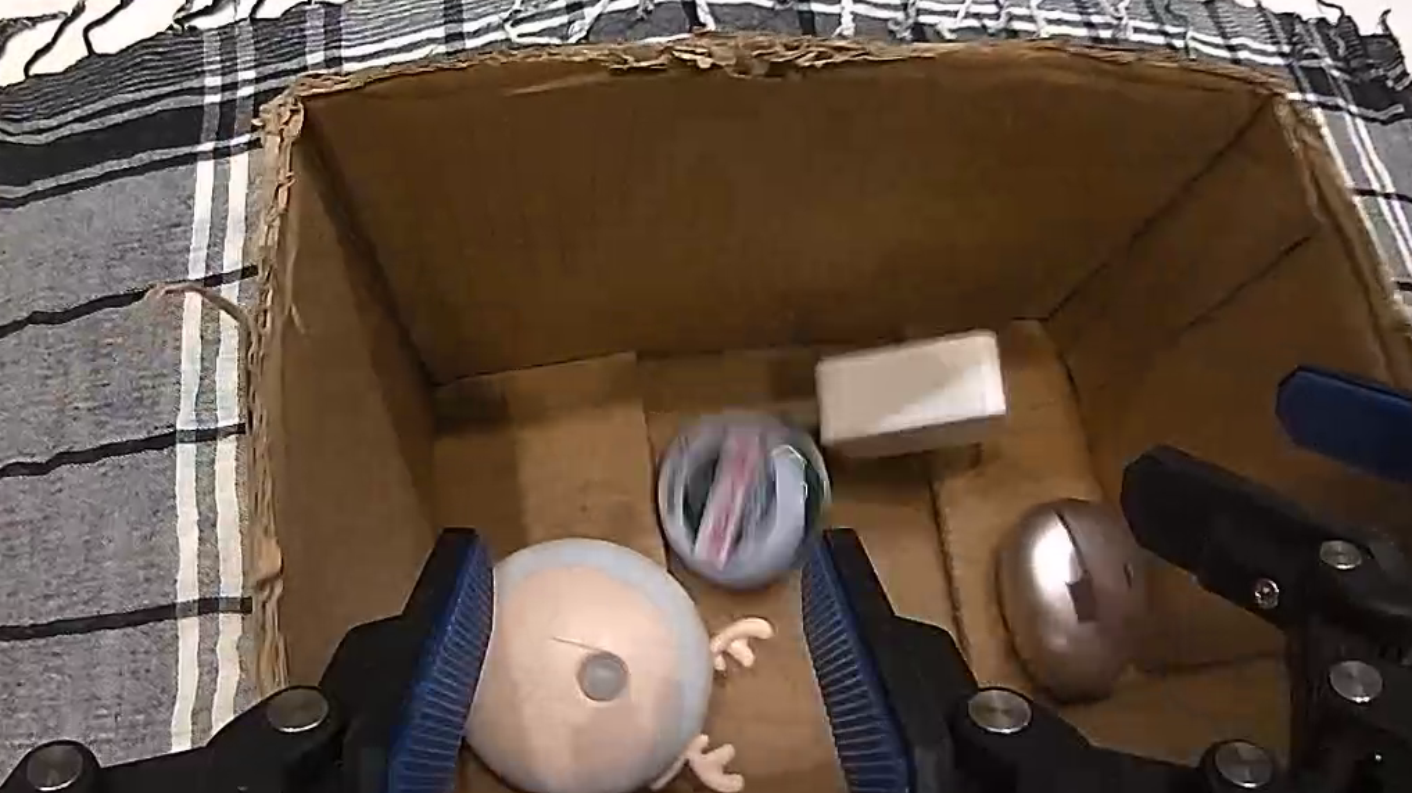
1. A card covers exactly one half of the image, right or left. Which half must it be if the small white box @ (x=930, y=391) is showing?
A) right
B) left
B
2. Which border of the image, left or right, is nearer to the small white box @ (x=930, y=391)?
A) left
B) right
B
